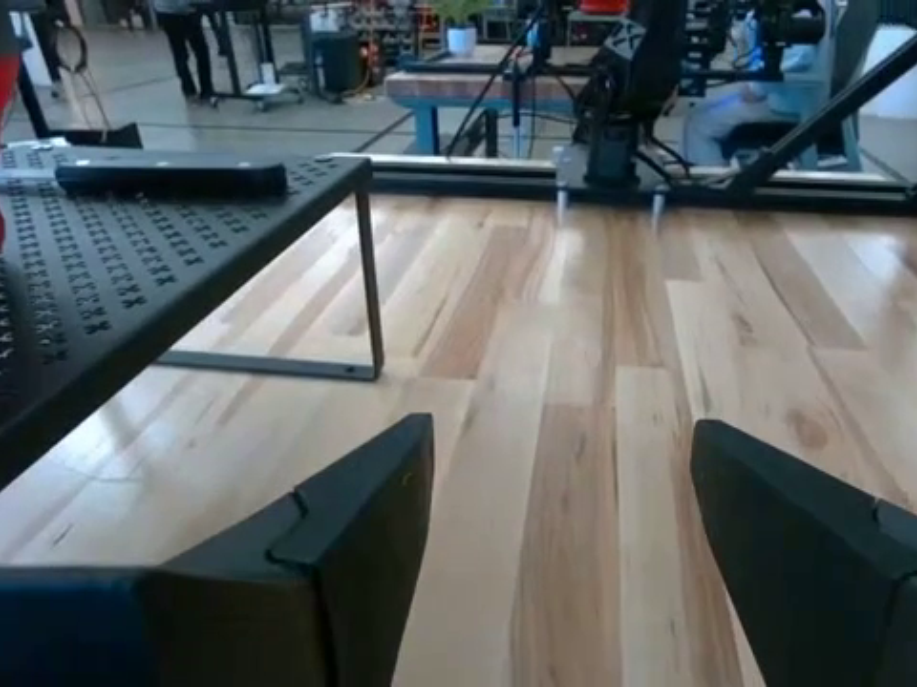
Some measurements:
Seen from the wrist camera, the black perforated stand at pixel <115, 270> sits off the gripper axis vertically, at 0.8 centimeters up.
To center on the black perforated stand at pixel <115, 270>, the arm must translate left.
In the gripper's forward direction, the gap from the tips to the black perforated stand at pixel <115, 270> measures 11.5 centimeters.
